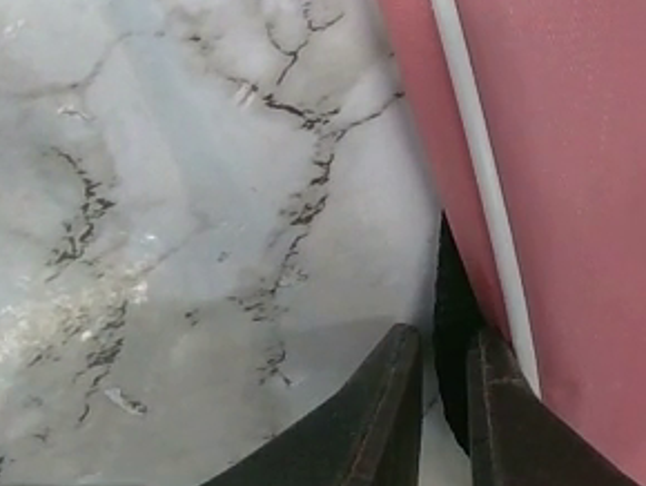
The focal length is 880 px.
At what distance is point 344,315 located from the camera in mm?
150

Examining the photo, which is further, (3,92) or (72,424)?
(72,424)

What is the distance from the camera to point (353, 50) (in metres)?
0.134

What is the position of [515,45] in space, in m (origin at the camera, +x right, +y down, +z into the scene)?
(0.029, -0.030, 0.128)

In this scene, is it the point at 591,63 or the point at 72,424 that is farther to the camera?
the point at 72,424

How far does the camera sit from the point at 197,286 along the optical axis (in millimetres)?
148

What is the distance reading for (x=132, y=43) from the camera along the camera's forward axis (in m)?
0.133

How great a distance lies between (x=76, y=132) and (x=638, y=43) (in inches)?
3.40

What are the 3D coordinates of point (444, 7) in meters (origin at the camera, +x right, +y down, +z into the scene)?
(0.017, -0.034, 0.125)

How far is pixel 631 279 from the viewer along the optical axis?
14.4 centimetres

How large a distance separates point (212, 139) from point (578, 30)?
2.29 inches

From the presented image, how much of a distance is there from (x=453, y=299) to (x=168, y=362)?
0.049 m

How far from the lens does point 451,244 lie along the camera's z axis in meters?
0.145

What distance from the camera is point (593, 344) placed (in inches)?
5.83

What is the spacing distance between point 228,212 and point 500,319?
48mm

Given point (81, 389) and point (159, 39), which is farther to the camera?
point (81, 389)

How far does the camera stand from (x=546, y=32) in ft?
0.418

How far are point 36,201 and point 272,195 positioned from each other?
0.115ft

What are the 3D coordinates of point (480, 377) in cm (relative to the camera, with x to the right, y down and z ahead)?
(2.2, 1.9, 12.0)

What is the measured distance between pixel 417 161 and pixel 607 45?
0.115ft

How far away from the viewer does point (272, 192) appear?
0.142m
